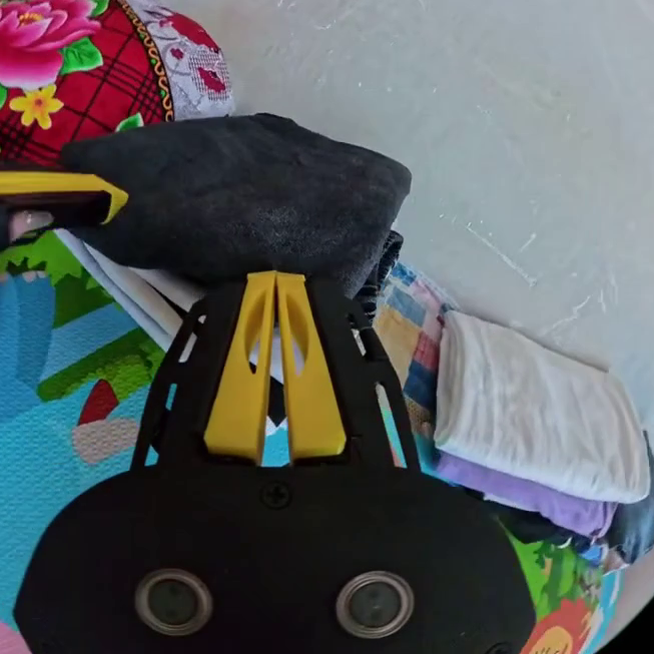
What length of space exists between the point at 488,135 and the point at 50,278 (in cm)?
61.1

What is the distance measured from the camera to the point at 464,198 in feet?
1.366

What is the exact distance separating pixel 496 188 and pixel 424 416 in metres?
0.365

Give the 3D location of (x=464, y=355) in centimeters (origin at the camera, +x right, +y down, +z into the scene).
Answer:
(16.2, 3.7, 31.9)

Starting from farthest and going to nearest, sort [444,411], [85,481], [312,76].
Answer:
[312,76], [444,411], [85,481]

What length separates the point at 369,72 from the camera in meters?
0.343

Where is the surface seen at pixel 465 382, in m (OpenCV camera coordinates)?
(0.148, 0.061, 0.287)

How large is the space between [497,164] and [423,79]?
0.589 feet

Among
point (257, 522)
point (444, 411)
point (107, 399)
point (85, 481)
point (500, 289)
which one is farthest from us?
point (500, 289)

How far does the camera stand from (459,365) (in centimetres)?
30.8

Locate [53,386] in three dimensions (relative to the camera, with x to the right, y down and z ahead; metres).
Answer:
(-0.208, 0.058, 0.153)

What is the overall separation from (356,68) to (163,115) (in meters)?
0.330

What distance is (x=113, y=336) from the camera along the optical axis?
0.659 feet

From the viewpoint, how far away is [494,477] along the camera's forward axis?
272mm

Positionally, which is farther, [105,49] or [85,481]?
[105,49]

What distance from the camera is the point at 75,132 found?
0.198 m

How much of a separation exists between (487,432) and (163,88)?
625mm

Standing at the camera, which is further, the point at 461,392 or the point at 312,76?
the point at 312,76

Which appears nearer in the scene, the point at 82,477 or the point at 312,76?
the point at 82,477

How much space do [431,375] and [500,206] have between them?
0.974ft

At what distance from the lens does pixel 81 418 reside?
6.12 inches

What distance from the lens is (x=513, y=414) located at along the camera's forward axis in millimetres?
274

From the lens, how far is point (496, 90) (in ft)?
0.974
